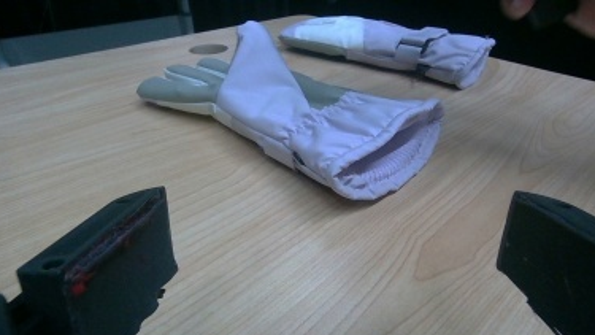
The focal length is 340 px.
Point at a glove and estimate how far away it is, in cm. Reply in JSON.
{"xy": [445, 56], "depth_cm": 33.8}
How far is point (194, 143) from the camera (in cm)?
25.6
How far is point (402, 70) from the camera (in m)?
0.387
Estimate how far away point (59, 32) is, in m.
1.265
